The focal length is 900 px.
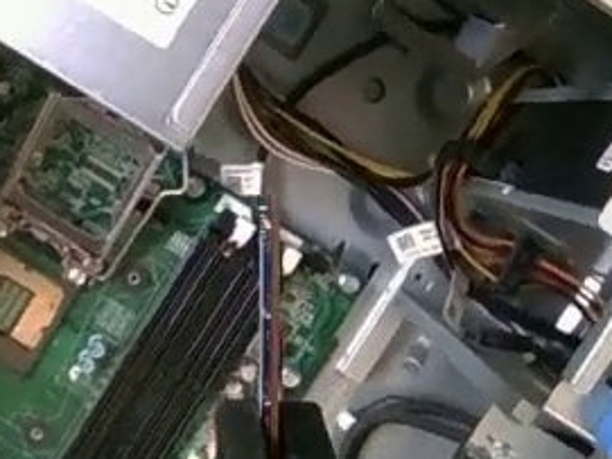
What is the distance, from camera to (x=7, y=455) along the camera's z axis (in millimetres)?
353

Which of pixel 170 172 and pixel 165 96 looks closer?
pixel 165 96

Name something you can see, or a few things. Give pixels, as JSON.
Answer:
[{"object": "ram", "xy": [267, 315]}]

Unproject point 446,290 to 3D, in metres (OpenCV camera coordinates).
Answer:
(0.055, 0.024, 0.369)

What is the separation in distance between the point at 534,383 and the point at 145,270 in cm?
16.0

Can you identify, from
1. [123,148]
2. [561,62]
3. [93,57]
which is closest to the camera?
[93,57]

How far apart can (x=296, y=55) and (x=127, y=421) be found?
0.524 feet

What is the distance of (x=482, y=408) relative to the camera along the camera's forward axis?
15.08 inches

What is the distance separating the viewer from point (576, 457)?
23.3cm

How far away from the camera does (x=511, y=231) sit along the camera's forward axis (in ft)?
1.172

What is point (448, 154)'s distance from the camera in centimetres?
31.4

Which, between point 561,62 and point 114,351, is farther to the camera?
point 114,351

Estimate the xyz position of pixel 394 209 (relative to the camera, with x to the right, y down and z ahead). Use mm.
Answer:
(34, -8, 356)

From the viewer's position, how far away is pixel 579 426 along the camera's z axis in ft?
0.736

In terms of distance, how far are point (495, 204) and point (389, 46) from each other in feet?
0.293

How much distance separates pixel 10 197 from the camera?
33.3 centimetres

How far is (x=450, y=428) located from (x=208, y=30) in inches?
8.93

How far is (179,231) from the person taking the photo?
1.147 ft
